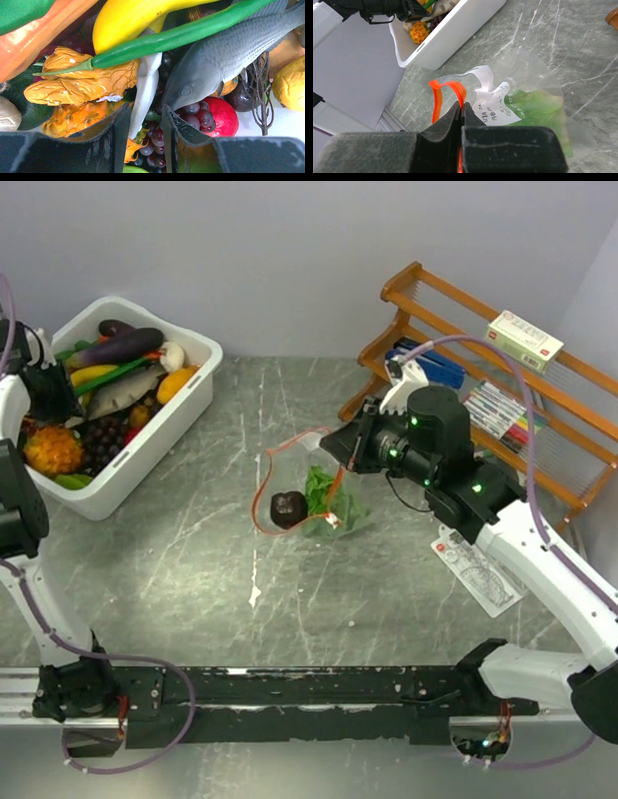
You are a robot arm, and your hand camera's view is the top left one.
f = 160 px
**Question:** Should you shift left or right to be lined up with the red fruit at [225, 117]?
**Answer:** right

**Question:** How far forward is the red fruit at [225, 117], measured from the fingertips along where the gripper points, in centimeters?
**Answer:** approximately 2.0 centimeters

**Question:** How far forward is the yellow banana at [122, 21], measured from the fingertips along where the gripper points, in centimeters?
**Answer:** approximately 3.4 centimeters

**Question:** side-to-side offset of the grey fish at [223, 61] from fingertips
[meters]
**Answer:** right 0.072 meters

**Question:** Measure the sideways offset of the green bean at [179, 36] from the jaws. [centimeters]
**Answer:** right 2.7 centimeters

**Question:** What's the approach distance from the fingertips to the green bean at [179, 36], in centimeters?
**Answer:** approximately 2.4 centimeters

